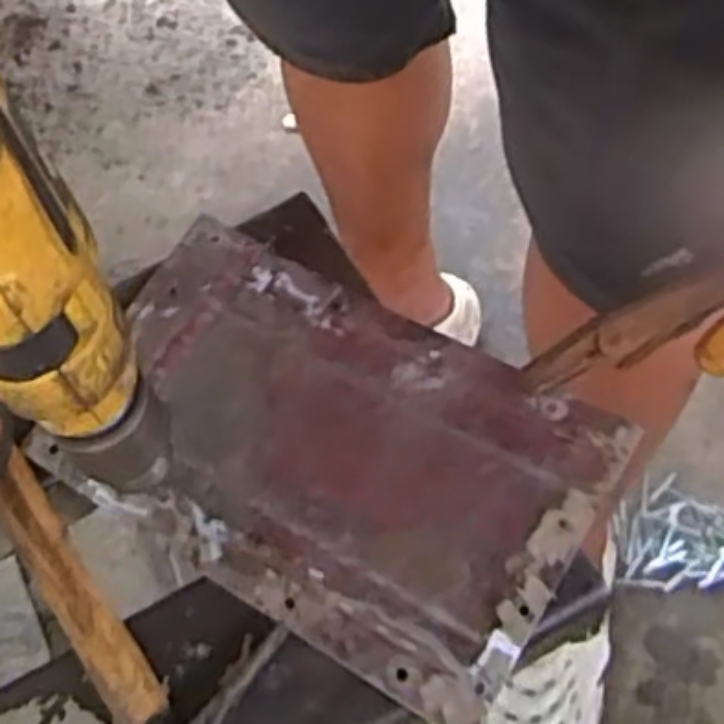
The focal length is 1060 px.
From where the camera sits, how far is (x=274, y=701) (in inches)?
18.48

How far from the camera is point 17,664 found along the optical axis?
967 mm

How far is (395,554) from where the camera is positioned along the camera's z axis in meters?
0.489

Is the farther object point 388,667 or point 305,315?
point 305,315

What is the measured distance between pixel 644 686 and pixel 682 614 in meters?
0.072

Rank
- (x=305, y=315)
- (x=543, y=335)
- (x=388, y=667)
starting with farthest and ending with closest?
1. (x=543, y=335)
2. (x=305, y=315)
3. (x=388, y=667)

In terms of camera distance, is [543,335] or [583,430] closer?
[583,430]

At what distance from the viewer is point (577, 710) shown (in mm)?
899

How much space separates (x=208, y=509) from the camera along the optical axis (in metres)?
0.505

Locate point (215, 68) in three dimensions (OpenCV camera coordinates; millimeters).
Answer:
(-180, -362, 1270)

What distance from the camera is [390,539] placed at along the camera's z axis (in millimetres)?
493

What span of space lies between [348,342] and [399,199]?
0.364m

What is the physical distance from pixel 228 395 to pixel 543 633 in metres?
0.184

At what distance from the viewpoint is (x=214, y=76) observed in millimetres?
1265

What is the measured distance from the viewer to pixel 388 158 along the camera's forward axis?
0.825 m

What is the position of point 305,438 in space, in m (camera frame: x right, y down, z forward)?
(-0.028, 0.037, 0.519)

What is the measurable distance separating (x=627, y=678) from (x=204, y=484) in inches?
23.18

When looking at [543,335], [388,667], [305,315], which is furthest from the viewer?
[543,335]

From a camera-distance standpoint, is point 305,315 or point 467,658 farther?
point 305,315

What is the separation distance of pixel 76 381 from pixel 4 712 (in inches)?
7.86

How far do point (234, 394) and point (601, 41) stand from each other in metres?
0.243

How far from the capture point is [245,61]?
126.9 cm

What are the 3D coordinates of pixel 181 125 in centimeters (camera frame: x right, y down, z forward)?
(-21.8, -28.4, 123.9)
